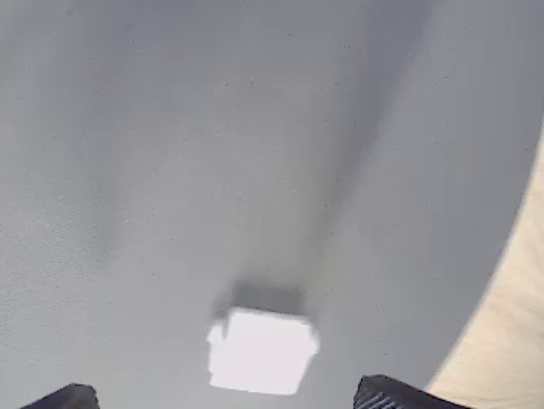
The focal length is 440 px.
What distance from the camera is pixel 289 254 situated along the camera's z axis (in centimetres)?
12.9

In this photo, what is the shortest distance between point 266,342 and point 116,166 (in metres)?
0.068

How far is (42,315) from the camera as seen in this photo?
12.2cm

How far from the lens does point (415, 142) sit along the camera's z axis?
5.16 inches

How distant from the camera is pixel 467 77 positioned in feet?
0.433

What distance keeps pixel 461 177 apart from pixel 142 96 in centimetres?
10.7

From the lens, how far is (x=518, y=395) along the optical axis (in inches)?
5.92

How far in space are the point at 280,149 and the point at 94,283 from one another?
70 mm

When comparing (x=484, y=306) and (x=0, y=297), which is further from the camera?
(x=484, y=306)

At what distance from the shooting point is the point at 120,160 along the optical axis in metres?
0.122

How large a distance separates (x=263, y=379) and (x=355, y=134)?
0.079 metres

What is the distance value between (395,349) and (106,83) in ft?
0.422

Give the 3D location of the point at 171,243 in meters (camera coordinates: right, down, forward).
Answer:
(-0.029, 0.012, 0.125)

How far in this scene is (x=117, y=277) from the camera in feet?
0.407

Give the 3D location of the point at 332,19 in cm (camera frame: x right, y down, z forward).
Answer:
(2.0, -5.8, 12.5)

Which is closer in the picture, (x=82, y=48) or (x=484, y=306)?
(x=82, y=48)

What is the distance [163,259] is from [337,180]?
5.6 centimetres

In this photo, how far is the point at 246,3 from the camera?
122 mm

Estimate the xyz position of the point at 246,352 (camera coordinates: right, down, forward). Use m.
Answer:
(-0.007, 0.044, 0.121)

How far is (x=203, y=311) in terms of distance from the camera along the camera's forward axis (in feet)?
0.419
